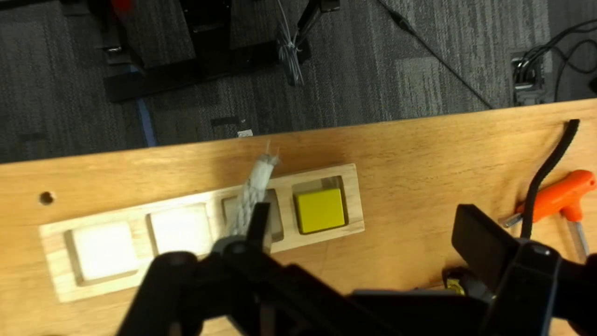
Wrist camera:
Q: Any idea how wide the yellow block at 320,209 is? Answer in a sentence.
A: A grasp on the yellow block at 320,209 requires a jaw opening of about 3.4 centimetres.
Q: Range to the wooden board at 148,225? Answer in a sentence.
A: In camera coordinates, the wooden board at 148,225 has a depth of 23.6 centimetres.
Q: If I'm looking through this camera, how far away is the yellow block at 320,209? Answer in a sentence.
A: The yellow block at 320,209 sits 24.8 centimetres from the camera.
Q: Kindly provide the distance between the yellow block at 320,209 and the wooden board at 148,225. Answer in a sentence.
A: A string stretched from the yellow block at 320,209 to the wooden board at 148,225 would measure 12.0 centimetres.
